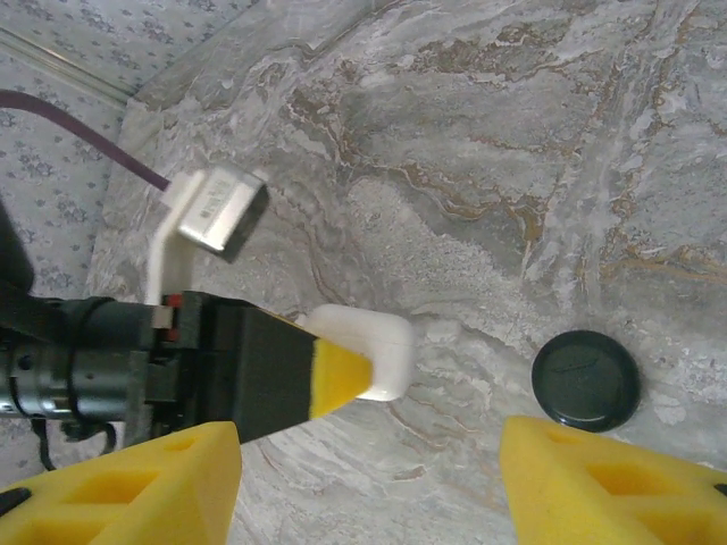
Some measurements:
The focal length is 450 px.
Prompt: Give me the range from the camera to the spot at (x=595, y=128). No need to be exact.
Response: Maybe 25 centimetres.

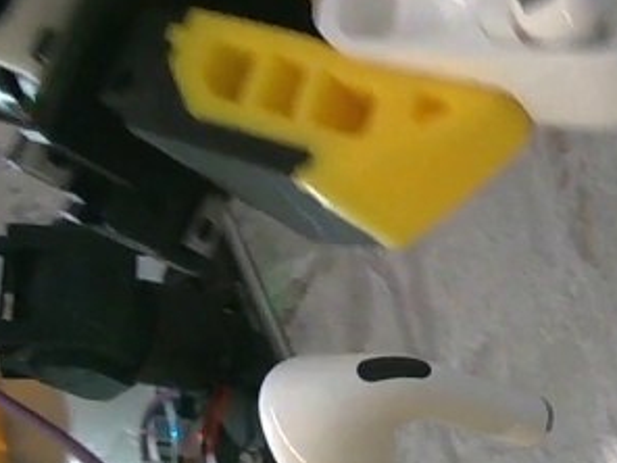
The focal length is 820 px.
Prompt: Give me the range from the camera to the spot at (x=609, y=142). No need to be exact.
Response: Maybe 33 centimetres.

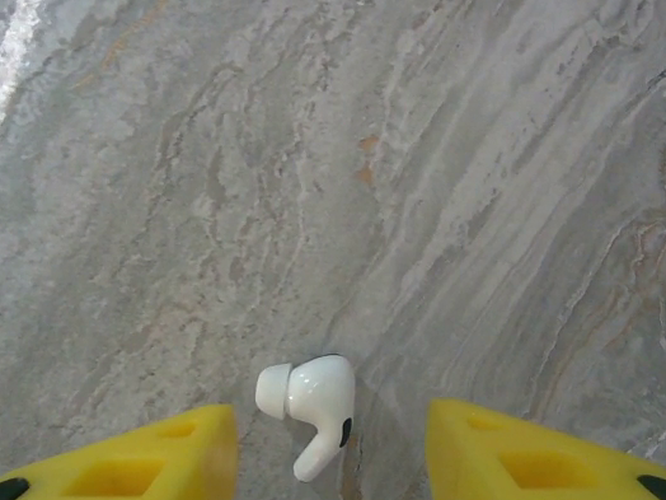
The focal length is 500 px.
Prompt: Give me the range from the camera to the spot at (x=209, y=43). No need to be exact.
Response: Maybe 11 centimetres.

